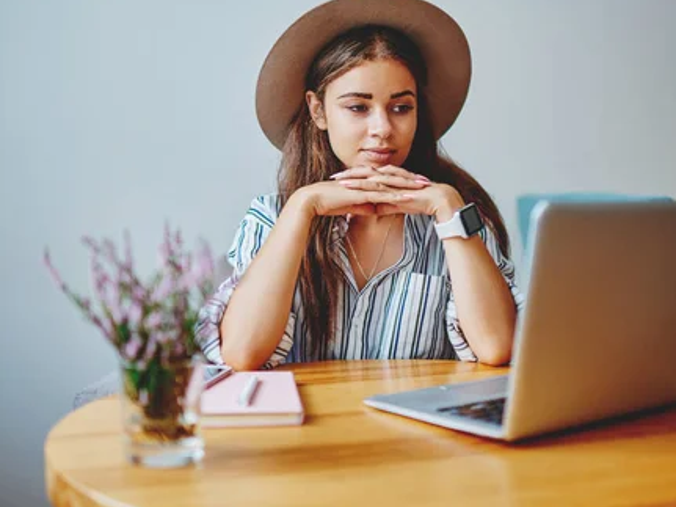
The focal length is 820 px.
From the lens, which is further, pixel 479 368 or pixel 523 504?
pixel 479 368

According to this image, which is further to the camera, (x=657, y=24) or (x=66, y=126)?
(x=657, y=24)

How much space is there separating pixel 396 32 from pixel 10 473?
1476 millimetres

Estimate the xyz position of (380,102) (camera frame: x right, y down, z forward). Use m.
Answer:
(0.08, -0.29, 1.57)

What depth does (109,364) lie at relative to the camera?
2228mm

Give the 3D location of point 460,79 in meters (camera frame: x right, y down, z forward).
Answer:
(0.27, -0.39, 1.83)

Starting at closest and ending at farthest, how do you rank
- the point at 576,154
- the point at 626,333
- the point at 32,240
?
the point at 626,333 < the point at 32,240 < the point at 576,154

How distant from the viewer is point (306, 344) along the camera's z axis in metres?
1.58

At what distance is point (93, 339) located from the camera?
2.20 metres

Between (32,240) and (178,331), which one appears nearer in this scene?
(178,331)

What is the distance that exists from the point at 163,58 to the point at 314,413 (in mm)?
1485

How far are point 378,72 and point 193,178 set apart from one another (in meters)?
0.85

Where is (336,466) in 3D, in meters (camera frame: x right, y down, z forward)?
(0.00, 0.20, 0.78)

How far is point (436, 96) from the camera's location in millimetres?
1861

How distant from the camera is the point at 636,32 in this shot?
2.85 metres

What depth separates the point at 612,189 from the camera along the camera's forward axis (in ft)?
9.36

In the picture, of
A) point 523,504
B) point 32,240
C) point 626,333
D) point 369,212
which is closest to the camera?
point 523,504

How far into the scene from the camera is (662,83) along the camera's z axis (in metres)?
2.91

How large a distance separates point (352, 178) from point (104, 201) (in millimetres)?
947

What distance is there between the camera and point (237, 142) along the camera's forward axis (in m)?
2.30

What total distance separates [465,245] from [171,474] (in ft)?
2.54

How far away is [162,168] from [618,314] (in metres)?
1.65

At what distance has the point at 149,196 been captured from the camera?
223 centimetres
